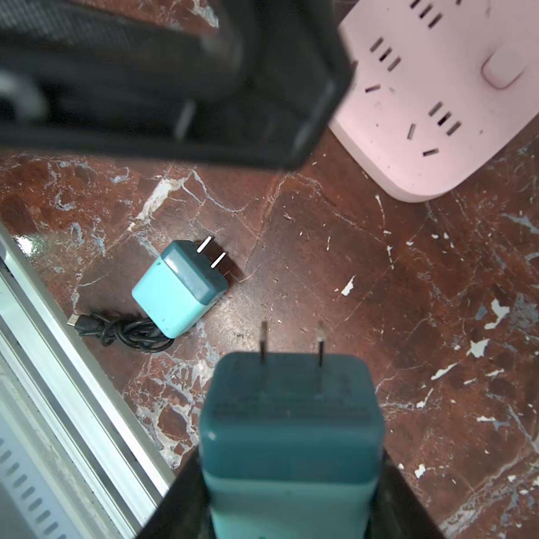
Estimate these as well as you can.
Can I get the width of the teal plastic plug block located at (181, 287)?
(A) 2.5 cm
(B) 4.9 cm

B

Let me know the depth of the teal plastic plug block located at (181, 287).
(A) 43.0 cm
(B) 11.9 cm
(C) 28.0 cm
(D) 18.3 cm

D

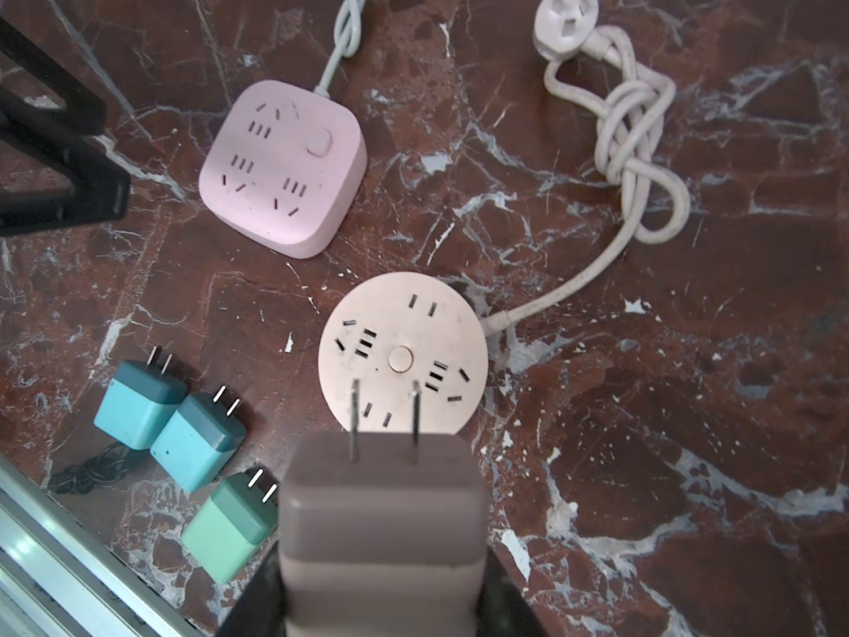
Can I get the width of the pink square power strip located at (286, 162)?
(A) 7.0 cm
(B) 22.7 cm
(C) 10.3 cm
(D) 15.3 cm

C

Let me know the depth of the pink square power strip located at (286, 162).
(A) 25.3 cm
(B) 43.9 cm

A

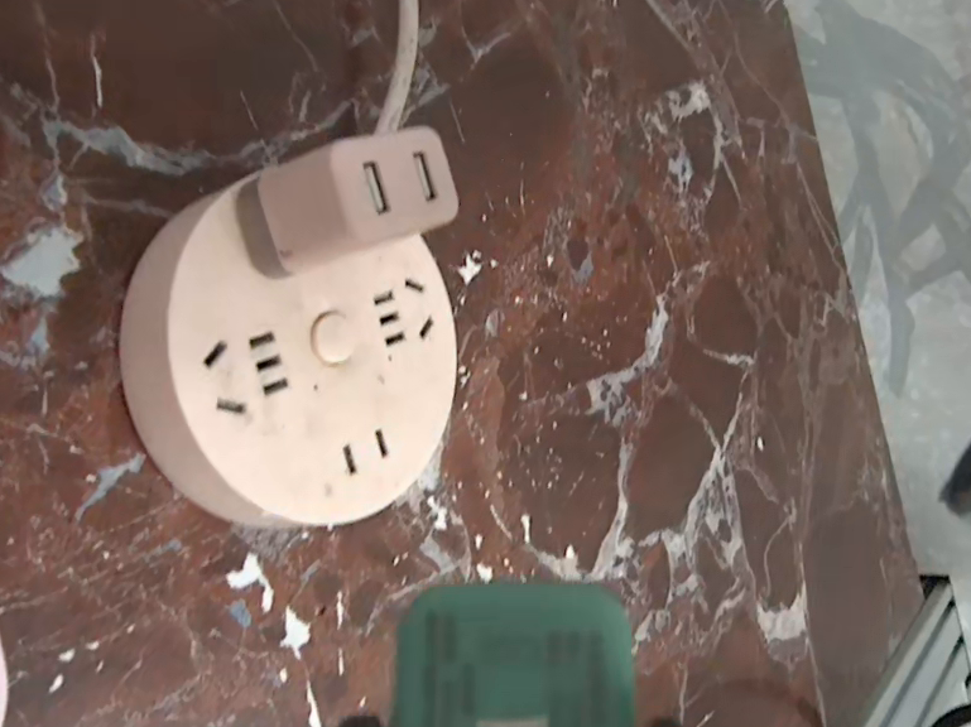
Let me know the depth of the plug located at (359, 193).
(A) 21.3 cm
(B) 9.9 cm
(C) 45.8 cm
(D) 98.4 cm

A

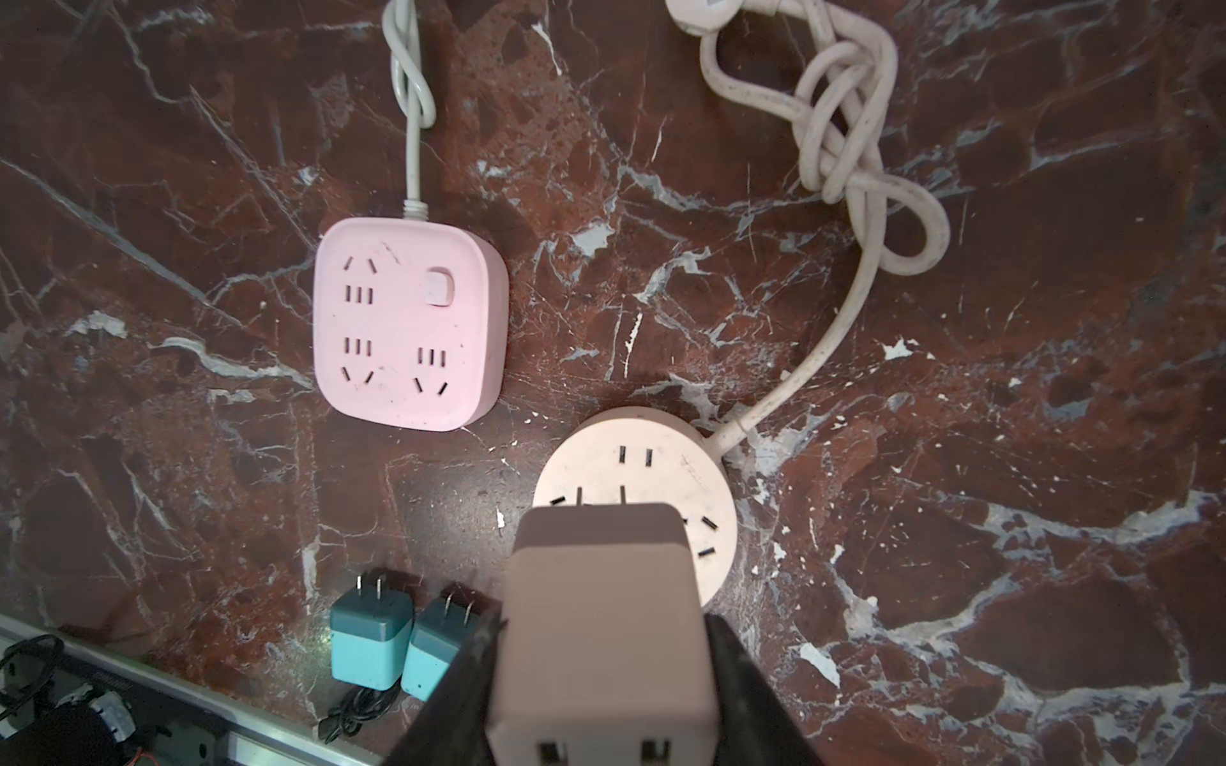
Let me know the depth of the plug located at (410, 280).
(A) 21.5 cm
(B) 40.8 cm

A

